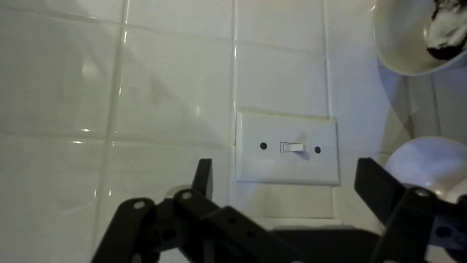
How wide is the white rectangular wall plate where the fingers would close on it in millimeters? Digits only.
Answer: 69
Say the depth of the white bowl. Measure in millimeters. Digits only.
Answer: 295
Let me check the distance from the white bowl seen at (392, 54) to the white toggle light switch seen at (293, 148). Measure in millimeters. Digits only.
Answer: 154
